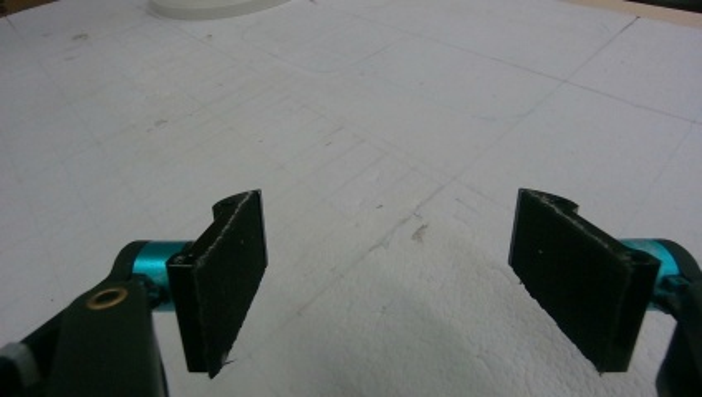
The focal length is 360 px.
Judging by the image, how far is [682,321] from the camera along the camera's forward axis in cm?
6.0

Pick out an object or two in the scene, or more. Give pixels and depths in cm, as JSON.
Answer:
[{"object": "bare mat", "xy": [373, 124], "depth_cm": 22.7}]

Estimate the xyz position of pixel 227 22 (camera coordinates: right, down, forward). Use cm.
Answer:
(-12.9, -18.5, 37.6)

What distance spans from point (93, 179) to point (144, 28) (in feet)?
0.83

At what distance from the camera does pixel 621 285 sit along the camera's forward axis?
65mm

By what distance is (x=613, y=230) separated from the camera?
0.15 m

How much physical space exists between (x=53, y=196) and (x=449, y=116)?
242mm

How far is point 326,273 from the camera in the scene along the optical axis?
0.16 m

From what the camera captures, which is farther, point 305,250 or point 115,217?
point 115,217

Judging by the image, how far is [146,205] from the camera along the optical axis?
19.7cm

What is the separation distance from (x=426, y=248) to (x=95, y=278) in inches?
6.04

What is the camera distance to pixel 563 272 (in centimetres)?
8.1

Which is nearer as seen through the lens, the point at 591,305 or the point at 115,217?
the point at 591,305

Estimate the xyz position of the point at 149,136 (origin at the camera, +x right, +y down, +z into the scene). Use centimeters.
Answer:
(-13.7, -4.2, 24.4)

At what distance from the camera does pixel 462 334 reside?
0.13 meters

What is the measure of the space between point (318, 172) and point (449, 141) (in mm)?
78

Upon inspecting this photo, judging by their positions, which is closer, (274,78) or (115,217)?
(115,217)

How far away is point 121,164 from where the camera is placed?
0.737ft
